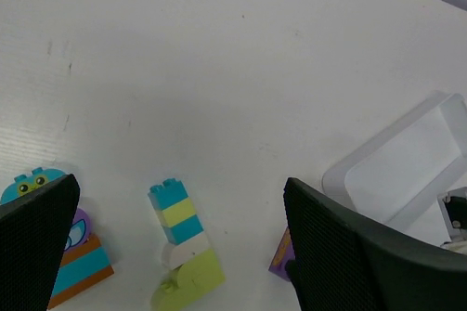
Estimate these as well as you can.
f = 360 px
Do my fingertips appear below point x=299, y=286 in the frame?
No.
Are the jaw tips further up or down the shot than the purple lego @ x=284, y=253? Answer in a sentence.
The jaw tips are further up in the shot.
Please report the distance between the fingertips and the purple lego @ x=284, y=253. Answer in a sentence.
That's about 31.7 cm.
